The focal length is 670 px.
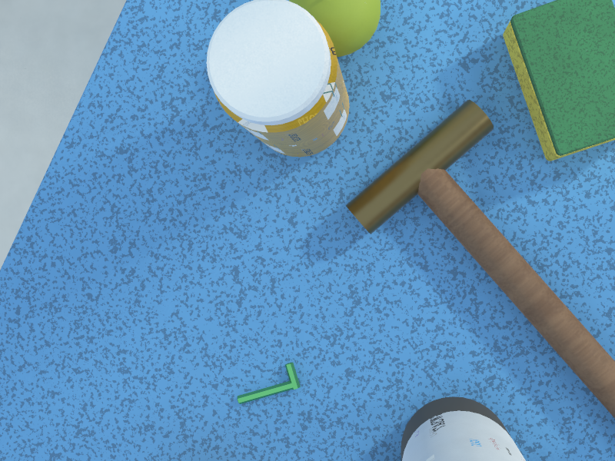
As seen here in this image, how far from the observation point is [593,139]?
16.88 inches

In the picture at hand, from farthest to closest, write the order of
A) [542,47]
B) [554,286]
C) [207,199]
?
[207,199], [554,286], [542,47]

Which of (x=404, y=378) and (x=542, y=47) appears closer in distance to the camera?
(x=542, y=47)

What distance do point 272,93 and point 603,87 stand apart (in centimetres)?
22.0

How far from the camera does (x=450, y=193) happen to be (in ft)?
1.476

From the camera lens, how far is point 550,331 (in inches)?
17.42

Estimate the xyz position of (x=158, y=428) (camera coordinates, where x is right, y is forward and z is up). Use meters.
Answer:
(-0.110, 0.498, -0.146)

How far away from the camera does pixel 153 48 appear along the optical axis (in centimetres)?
50.3

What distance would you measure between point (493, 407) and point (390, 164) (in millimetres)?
184

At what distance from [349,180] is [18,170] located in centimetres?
106.3

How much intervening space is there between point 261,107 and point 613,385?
0.288 metres

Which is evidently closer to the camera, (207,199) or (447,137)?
(447,137)

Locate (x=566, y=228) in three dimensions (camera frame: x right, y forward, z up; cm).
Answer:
(17.8, 46.5, 0.1)

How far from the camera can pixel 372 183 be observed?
1.521 feet

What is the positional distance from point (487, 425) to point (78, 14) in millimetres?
1221

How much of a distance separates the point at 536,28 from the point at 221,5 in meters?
0.223

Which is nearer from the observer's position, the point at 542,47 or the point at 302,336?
the point at 542,47

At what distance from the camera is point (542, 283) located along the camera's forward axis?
1.464 feet

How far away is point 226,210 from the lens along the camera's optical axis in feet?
1.622

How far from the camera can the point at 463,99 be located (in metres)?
0.475

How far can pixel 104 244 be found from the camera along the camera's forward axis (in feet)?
1.658

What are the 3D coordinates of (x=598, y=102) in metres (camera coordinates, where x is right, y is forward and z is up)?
(0.185, 0.429, 0.081)

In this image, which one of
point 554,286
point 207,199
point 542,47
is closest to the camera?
point 542,47
